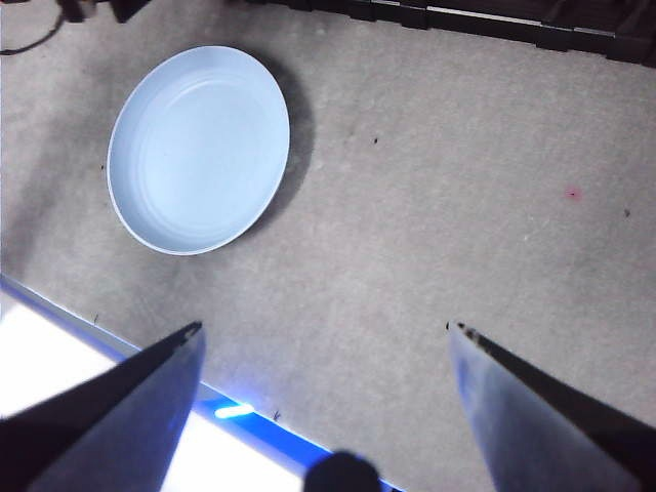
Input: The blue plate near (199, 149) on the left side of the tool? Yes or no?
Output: Yes.
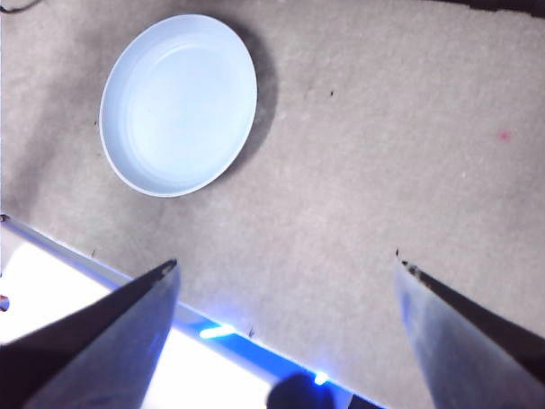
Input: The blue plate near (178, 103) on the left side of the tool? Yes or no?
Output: Yes.
